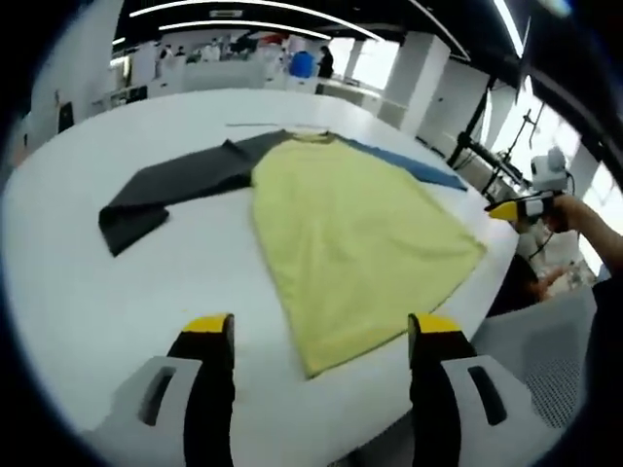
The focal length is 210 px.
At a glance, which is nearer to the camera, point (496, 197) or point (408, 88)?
point (496, 197)

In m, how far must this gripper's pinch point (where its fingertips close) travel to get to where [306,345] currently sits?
0.044

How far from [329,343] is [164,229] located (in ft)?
0.662

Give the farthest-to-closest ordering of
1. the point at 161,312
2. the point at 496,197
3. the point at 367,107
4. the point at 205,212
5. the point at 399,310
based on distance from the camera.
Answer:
the point at 367,107
the point at 496,197
the point at 205,212
the point at 399,310
the point at 161,312

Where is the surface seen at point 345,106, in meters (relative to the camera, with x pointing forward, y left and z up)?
(0.900, -0.125, 0.610)

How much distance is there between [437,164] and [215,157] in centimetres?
65.9

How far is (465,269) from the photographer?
253 millimetres

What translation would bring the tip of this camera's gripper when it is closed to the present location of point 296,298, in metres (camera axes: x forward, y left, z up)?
(0.046, 0.018, -0.009)

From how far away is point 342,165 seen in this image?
0.361 m

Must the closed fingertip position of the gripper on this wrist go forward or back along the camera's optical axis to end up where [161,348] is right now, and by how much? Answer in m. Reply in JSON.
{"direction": "back", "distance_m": 0.022}

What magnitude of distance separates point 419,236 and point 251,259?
0.224 meters

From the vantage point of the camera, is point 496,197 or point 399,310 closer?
point 399,310

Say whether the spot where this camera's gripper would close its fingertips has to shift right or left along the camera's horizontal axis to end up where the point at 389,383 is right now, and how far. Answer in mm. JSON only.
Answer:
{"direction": "right", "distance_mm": 61}

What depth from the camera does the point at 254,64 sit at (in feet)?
2.653

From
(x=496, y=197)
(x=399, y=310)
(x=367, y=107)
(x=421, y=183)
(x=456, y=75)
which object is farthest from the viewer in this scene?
(x=456, y=75)

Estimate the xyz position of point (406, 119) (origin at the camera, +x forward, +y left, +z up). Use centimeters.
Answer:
(362.7, -180.7, 229.6)

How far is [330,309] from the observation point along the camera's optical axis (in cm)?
16.9

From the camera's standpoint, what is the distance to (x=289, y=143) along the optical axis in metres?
0.376

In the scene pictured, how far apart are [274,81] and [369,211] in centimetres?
232.4

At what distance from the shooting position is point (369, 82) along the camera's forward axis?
4343 millimetres

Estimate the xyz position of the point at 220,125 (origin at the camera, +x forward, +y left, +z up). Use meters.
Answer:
(0.399, 0.231, 0.239)

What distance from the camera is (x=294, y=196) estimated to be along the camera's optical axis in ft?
0.863

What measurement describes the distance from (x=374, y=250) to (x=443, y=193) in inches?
13.03

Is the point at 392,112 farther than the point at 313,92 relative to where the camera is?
Yes

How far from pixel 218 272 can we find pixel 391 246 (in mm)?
196

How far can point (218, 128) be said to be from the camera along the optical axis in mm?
386

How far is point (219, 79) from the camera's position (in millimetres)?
762
